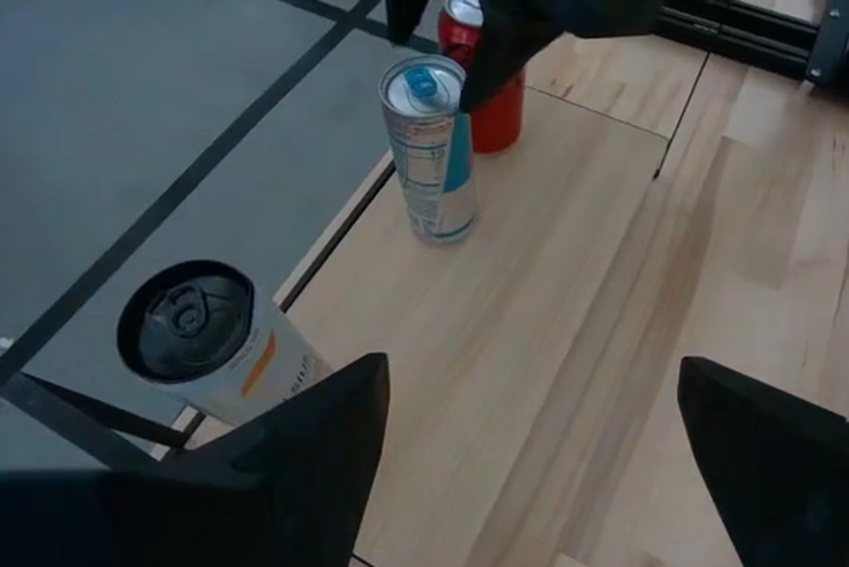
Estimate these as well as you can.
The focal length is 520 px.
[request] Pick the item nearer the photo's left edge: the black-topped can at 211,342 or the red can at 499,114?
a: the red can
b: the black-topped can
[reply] b: the black-topped can
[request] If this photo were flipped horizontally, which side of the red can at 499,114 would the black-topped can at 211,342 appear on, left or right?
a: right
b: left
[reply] a: right
